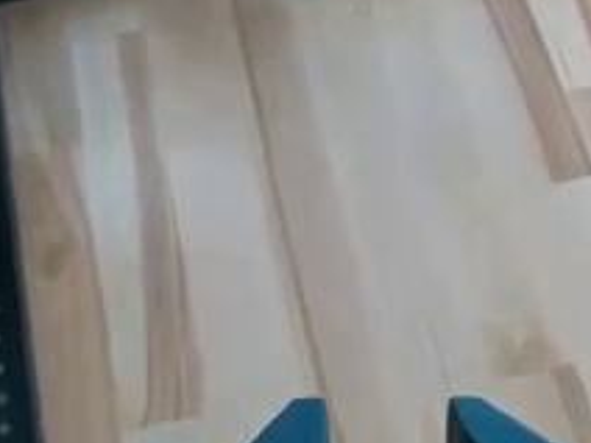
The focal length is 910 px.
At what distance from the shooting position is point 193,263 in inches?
18.61

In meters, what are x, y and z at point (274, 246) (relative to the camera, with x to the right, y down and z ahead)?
(-0.011, 0.013, 0.473)

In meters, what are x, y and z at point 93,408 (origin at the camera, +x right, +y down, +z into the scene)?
(-0.098, 0.091, 0.441)

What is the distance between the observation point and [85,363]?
45.2cm

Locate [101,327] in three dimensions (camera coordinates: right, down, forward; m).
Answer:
(-0.098, 0.054, 0.461)

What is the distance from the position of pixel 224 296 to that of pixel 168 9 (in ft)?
0.622

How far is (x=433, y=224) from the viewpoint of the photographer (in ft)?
1.543

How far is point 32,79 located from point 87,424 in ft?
0.696

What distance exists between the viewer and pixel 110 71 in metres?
0.535

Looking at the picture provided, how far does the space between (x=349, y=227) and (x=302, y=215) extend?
1.01 inches

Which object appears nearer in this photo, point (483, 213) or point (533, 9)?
point (483, 213)

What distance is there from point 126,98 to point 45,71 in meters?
0.054

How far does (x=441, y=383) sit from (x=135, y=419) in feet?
0.488

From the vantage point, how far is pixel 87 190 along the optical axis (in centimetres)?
49.9

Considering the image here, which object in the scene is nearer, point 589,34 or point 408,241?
point 408,241

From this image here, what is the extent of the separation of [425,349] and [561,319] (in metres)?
0.069

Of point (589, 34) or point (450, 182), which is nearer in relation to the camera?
point (450, 182)

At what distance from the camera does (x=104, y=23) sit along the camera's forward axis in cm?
55.1

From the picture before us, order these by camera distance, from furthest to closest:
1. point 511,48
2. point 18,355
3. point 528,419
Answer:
point 511,48
point 18,355
point 528,419

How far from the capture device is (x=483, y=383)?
1.406ft

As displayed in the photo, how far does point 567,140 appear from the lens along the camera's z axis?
48.6cm

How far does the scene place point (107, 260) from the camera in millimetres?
478

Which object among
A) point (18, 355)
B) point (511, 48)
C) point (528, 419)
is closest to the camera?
point (528, 419)
